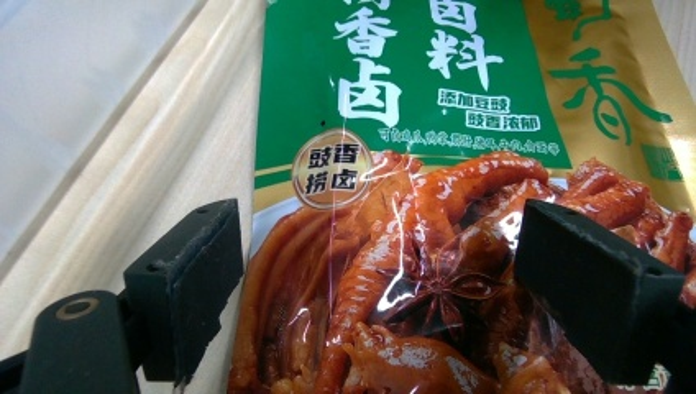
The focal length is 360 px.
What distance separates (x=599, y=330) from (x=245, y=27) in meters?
0.15

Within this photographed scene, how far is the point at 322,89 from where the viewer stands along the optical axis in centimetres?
12.1

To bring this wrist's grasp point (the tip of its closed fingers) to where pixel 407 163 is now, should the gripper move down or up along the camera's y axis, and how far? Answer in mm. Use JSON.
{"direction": "up", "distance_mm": 18}

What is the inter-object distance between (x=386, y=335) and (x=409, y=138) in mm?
60

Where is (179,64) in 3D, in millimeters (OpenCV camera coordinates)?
(-62, -49, 131)

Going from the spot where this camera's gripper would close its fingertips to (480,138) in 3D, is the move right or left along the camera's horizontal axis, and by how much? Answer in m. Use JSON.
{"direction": "right", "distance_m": 0.034}

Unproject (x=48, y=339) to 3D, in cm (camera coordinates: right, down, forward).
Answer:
(-4.4, 2.1, 5.2)

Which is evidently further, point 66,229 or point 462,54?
point 462,54

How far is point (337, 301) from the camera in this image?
0.09 m

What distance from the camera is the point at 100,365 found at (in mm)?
47

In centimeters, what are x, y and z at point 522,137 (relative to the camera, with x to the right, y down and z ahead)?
(5.9, -2.0, 11.9)

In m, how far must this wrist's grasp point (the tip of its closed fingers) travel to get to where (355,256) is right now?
0.02

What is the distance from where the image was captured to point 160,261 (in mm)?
64

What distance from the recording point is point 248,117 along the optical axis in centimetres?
12.5

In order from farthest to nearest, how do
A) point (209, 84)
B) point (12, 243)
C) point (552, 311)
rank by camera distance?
point (209, 84) > point (12, 243) > point (552, 311)

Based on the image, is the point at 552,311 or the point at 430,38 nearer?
the point at 552,311

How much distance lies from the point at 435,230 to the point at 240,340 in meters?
0.06

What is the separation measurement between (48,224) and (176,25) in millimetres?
83

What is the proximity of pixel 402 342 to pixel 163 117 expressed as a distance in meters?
0.11

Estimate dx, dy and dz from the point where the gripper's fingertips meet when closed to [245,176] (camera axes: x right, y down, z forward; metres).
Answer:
(-0.043, -0.014, 0.003)

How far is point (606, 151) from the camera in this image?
0.12 metres

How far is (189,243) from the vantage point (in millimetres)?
69

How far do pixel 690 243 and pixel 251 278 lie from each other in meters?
0.13

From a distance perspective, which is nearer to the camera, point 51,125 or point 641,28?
point 51,125

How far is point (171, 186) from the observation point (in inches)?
4.48

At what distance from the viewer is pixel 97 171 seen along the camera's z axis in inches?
4.48

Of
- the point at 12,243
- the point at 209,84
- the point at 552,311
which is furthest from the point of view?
the point at 209,84
